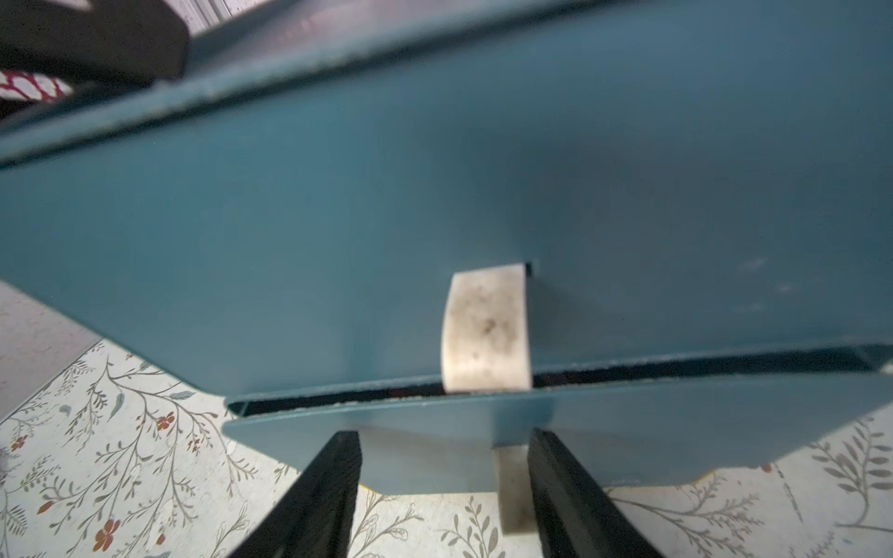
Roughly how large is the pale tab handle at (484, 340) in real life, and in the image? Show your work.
Physical size ≈ 2.0 cm
Edge pixels: (481, 269), (487, 391)
Size in the image = √((487 - 481)² + (391 - 269)²) = 122 px
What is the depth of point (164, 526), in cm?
22.6
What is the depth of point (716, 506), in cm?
17.2
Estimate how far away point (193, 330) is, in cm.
7.4
